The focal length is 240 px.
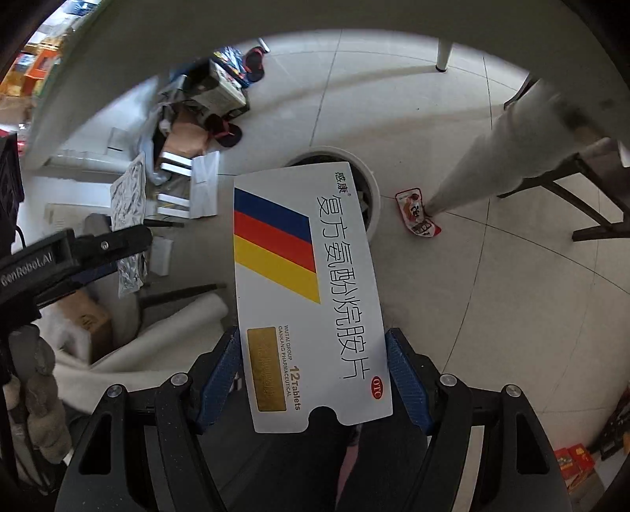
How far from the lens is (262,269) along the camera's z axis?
114 mm

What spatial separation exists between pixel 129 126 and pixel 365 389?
3.773ft

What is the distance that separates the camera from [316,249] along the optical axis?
0.387 ft

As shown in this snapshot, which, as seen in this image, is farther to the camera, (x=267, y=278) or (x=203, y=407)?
(x=267, y=278)

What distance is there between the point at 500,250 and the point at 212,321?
0.917 m

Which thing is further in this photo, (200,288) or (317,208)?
(200,288)

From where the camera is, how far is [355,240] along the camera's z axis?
121 mm

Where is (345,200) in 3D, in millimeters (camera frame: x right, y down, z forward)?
(18, -36, 125)

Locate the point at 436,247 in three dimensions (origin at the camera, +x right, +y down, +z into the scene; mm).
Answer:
(355, -58, 627)

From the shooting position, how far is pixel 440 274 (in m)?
0.626

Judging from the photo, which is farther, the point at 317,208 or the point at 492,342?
the point at 492,342

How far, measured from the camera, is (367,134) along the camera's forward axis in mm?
678

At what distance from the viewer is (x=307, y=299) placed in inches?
4.41

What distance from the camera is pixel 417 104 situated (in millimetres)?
615

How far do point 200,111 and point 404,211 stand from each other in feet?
3.047

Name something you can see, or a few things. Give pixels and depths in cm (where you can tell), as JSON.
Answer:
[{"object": "red snack wrapper", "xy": [417, 212], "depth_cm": 64.4}, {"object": "white medicine box", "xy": [307, 284], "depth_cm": 11.4}, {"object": "white table leg", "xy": [484, 166]}]

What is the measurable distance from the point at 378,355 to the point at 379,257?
60.1cm

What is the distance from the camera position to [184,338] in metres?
0.636
